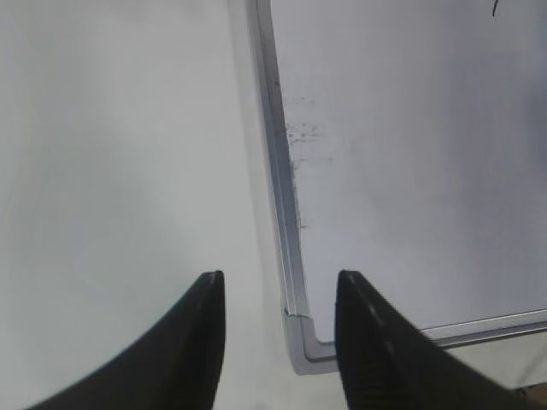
Input: How much more must the gripper move forward for its fingers to be level with the blackboard near [410, 171]? Round it.
Output: Approximately 22 centimeters.
Input: The blackboard near [410, 171] - right of the hand or not? Write 1 for yes and 0 for no.
Output: 1
